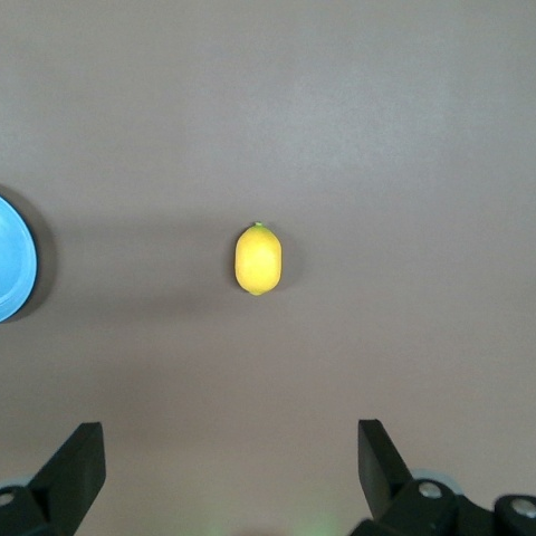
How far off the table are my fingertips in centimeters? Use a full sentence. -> To bring its tips level with the table, the hand must descend 42.8 centimeters.
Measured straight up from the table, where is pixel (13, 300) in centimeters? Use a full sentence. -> Relative to the table, the height of pixel (13, 300) is 2.1 centimeters.
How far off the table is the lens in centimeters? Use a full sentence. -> The camera is 57.6 centimeters above the table.
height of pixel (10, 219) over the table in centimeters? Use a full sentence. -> Relative to the table, the height of pixel (10, 219) is 1.5 centimeters.
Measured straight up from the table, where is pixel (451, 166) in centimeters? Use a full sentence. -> Pixel (451, 166) is 0.0 centimeters above the table.
